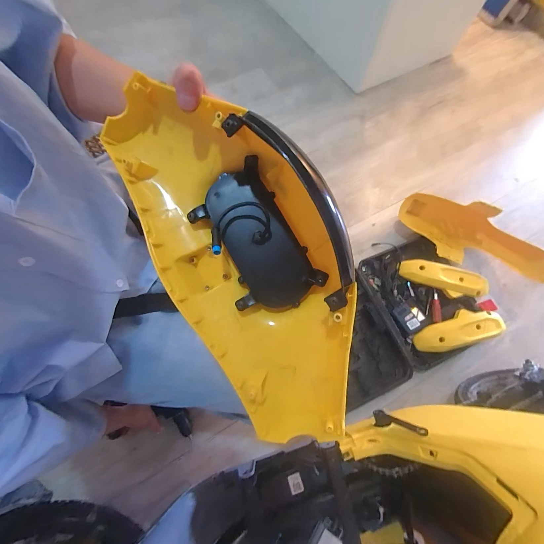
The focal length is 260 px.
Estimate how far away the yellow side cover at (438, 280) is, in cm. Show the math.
Edge pixels: (399, 265), (488, 291)
Actual size: about 33.3 cm
Apparent size = sqrt((488 - 399)^2 + (291 - 265)^2) = 93 px
Distance = focal length * actual size / apparent size = 260 * 33.3 / 93 = 93.1 cm
